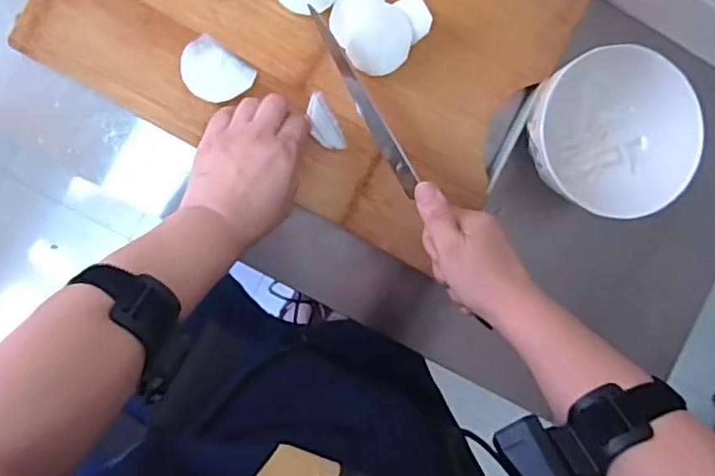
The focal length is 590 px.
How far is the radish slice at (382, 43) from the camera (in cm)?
53.4
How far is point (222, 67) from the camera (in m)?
0.531
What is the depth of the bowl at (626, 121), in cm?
56.1
